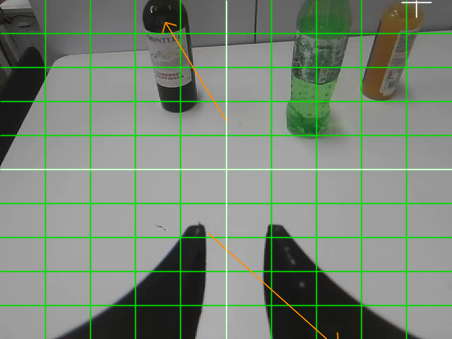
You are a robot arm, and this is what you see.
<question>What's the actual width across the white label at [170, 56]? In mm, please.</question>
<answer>55</answer>
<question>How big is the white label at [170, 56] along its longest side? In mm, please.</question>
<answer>80</answer>
